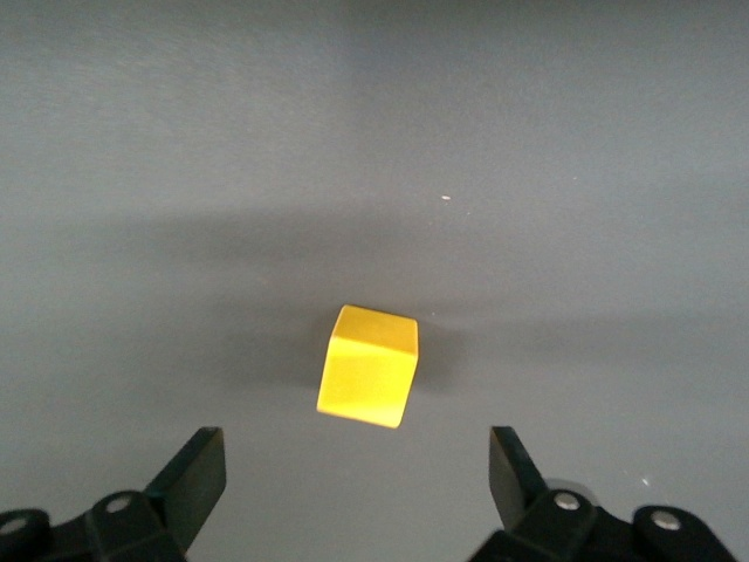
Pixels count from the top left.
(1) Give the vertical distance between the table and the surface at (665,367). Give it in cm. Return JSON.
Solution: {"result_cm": 0.0}
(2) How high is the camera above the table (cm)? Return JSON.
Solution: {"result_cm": 27.6}
